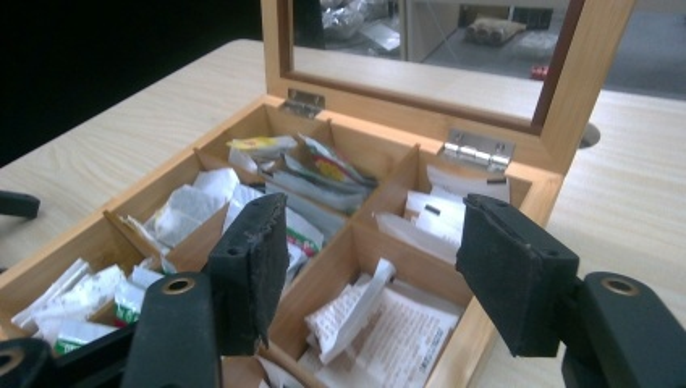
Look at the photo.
Question: Please estimate the real-world length of the hinge at column 470, row 149, taking its longest visible dimension.
[A] 0.04 metres [B] 0.15 metres [C] 0.07 metres [D] 0.30 metres
Answer: A

Question: need width of the hinge at column 470, row 149
[A] 0.04 metres [B] 0.02 metres
Answer: B

